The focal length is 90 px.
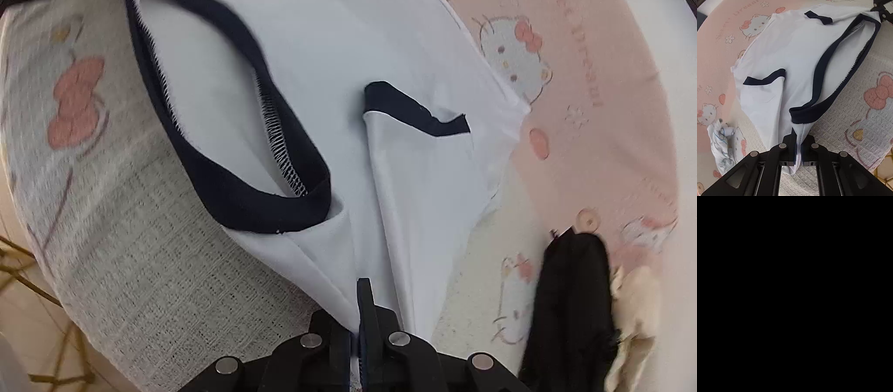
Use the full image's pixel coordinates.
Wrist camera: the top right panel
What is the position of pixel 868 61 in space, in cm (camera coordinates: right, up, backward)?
(9.7, 5.1, -8.9)

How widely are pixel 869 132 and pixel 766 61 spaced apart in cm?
22.7

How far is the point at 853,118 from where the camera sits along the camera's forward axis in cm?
8.9

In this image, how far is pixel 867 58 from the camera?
0.090m

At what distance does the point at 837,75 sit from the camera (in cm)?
10.3

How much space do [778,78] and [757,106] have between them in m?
0.067

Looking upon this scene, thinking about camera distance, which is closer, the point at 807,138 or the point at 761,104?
the point at 807,138

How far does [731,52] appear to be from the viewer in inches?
14.25

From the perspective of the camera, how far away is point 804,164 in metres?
0.064

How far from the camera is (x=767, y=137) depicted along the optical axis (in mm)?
134

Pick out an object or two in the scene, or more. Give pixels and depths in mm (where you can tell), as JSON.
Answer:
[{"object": "navy collar", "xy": [824, 84], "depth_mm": 113}, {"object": "white T-shirt", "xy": [794, 57], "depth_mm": 152}, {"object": "crumpled white patterned garment", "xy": [723, 146]}]

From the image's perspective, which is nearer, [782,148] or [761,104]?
[782,148]

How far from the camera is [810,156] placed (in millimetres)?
69

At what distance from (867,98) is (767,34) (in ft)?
1.232

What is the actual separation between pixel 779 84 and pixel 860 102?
118mm

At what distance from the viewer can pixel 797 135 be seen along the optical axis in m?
0.091

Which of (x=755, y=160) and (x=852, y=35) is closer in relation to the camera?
(x=755, y=160)

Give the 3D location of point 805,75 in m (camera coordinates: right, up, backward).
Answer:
(0.016, 0.032, -0.132)
